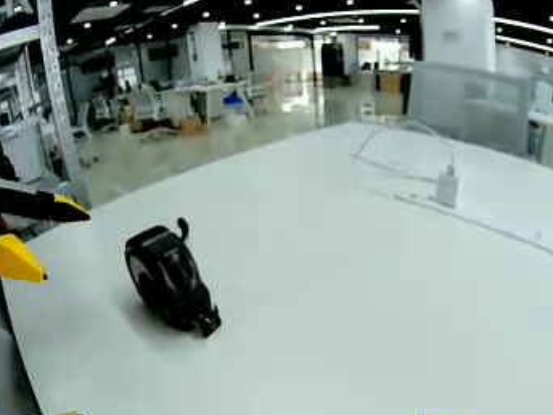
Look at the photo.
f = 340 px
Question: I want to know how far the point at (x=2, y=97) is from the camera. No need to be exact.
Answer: 196 cm

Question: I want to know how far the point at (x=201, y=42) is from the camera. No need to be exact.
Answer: 504 cm

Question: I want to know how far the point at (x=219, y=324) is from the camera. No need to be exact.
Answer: 30 cm

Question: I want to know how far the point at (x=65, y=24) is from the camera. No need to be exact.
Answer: 393 cm

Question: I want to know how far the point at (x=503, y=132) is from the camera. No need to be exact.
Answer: 97 cm

